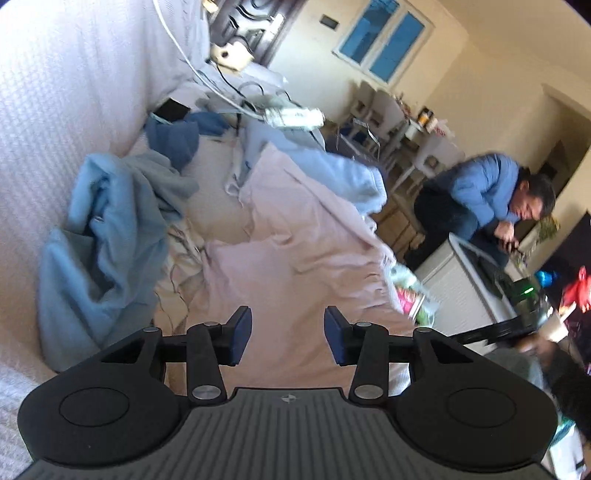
how about the spot at pixel column 411, row 65, is it farther than 1300 mm from the camera
Reply YES or NO. -> YES
ok so the spot at pixel column 308, row 227 and the spot at pixel column 438, row 115, which one is further away from the camera in this shot -> The spot at pixel column 438, row 115
The spot at pixel column 411, row 65 to the spot at pixel column 308, row 227, how far (mm)? -> 3984 mm
How far into the scene is the spot at pixel column 519, row 209, counting from the camera (mm)? -> 923 mm
How much more distant from the viewpoint is the spot at pixel column 260, row 28 than the spot at pixel column 283, row 393 (mm)? -> 2602 mm
